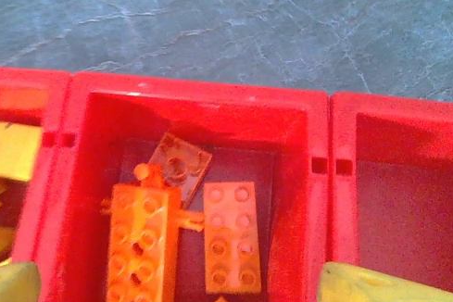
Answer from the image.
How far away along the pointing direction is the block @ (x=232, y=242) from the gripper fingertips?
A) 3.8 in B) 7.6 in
A
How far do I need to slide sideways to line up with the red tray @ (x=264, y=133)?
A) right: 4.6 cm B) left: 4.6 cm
A
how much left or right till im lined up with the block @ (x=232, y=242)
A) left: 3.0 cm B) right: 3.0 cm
B
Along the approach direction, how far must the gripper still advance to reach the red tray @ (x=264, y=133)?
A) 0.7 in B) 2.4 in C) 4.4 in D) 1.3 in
C
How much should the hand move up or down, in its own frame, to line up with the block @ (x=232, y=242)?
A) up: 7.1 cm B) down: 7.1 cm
B
